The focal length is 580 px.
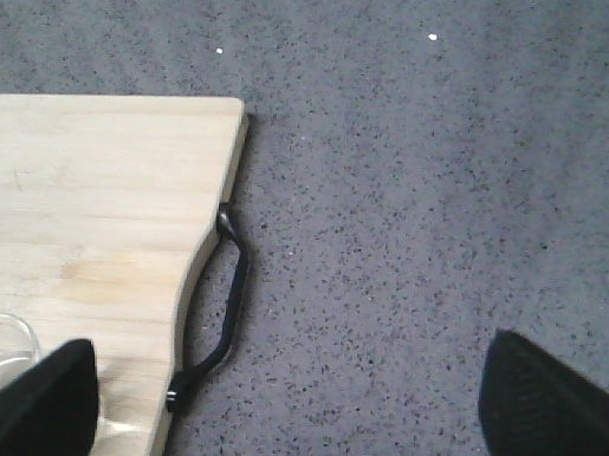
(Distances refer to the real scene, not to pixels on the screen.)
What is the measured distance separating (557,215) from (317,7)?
0.810 ft

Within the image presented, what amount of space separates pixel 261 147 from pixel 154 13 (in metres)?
0.183

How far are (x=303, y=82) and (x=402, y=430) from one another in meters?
0.240

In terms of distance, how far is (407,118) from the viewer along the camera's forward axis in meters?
0.363

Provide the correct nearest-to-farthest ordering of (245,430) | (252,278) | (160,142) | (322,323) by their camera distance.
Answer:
(245,430), (322,323), (252,278), (160,142)

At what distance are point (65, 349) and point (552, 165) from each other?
0.294 metres

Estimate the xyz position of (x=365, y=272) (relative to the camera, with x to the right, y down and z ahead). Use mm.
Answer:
(32, 23, 299)

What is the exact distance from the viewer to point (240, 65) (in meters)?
0.414

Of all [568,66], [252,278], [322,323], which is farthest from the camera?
[568,66]

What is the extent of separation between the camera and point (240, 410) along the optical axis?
26.3 centimetres

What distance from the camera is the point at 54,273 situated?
29.8 cm

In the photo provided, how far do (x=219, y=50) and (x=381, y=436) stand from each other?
299mm

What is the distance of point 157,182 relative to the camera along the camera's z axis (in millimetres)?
327

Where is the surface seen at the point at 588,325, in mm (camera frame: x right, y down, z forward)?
(130, 45, 270)

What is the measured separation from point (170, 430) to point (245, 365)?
4.3 cm

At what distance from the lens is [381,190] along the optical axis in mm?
330

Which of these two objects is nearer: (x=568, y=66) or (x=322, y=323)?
(x=322, y=323)

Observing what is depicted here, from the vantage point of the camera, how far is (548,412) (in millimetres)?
94

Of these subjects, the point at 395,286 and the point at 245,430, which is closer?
the point at 245,430

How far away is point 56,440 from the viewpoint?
96 millimetres

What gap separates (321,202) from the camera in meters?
0.330

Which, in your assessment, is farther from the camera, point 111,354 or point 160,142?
point 160,142

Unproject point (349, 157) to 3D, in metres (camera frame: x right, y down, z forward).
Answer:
(0.027, -0.042, 0.348)
